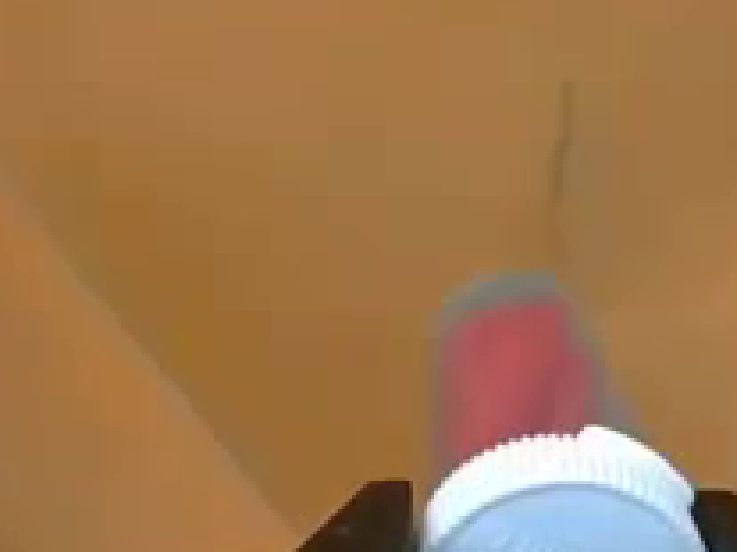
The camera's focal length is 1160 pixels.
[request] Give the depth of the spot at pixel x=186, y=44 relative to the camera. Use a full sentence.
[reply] The camera depth at the spot at pixel x=186, y=44 is 168 mm.
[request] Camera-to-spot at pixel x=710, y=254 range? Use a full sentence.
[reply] The depth of the spot at pixel x=710, y=254 is 164 mm.
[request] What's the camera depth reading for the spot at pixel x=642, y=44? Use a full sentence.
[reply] The range from the camera to the spot at pixel x=642, y=44 is 158 mm.
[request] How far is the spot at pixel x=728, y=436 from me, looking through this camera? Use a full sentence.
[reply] Looking through the camera, the spot at pixel x=728, y=436 is about 171 mm away.
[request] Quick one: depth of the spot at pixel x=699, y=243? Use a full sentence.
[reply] In camera coordinates, the spot at pixel x=699, y=243 has a depth of 164 mm.
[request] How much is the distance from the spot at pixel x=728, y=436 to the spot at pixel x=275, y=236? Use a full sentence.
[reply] The straight-line distance between the spot at pixel x=728, y=436 and the spot at pixel x=275, y=236 is 74 mm.
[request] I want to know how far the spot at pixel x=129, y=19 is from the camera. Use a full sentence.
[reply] The spot at pixel x=129, y=19 appears at a camera distance of 169 mm.
